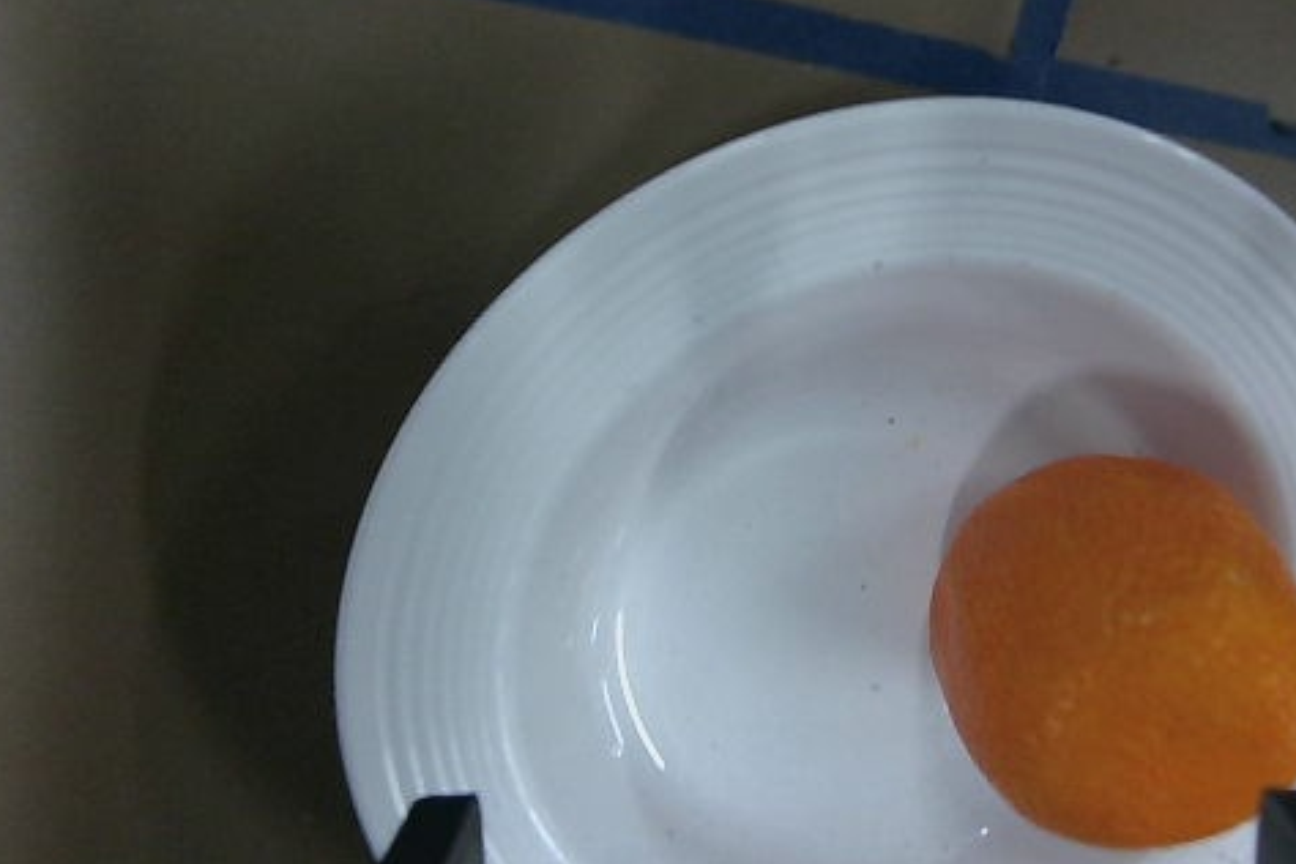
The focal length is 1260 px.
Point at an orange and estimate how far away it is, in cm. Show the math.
Position in the image: (1125, 646)
Edge pixels: (1035, 471), (1215, 830)
Apparent span = sqrt((1215 - 1035)**2 + (830 - 471)**2) = 402 px
Physical span ~ 7.1 cm
Distance from the camera = focal length * physical span / apparent span = 1260 * 7.1 / 402 = 22.3 cm
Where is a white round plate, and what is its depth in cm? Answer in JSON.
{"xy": [671, 501], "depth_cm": 24.4}
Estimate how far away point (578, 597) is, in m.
0.24
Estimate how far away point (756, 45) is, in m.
0.23
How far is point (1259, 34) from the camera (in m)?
0.26
